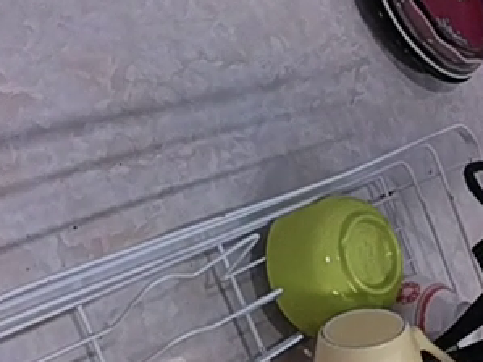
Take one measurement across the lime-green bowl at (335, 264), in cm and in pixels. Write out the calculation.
Physical span ≈ 9.7 cm
Edge pixels: (271, 285), (396, 237)
Apparent span = √((396 - 271)² + (285 - 237)²) = 134 px
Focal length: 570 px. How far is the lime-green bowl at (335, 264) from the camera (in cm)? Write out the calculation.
Distance = focal length × physical span / apparent span = 570 × 9.7 / 134 = 41.3 cm
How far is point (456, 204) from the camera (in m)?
0.629
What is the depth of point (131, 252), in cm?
36.0
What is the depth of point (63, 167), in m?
0.341
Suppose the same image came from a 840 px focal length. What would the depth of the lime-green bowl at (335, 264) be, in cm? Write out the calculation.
Distance = focal length × physical span / apparent span = 840 × 9.7 / 134 = 60.8 cm
